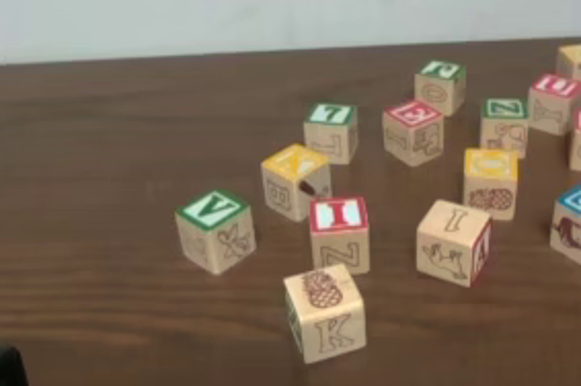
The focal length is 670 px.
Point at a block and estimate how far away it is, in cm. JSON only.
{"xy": [450, 230], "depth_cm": 33.6}
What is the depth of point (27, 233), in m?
0.405
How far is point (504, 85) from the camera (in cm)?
53.8
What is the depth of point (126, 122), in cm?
51.8
